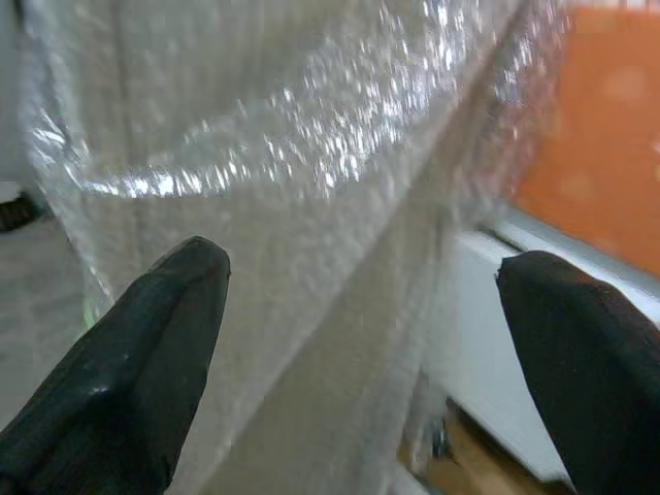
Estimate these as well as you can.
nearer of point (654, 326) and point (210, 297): point (654, 326)
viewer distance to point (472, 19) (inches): 6
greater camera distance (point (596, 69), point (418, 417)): point (418, 417)
